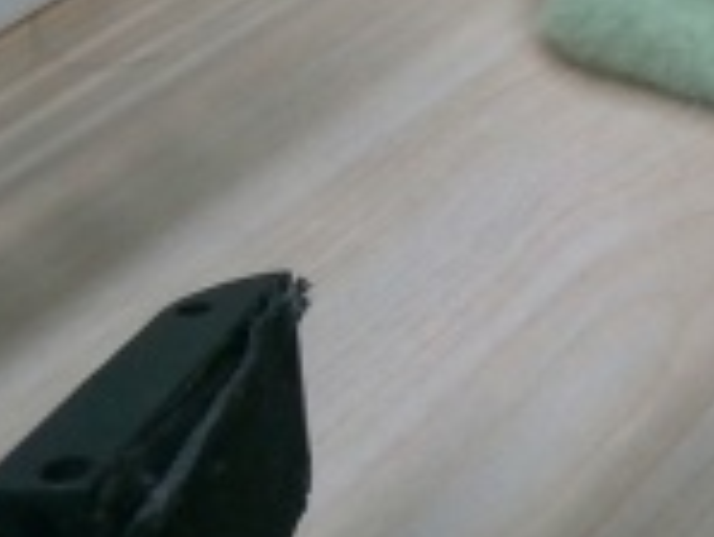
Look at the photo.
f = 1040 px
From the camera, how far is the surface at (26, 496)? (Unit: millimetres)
67
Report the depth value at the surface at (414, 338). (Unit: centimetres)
13.9
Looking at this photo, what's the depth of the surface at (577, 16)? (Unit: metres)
0.158
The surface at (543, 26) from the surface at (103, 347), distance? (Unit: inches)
3.2
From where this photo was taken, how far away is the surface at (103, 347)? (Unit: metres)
0.140
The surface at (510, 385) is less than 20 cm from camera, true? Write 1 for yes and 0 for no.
1
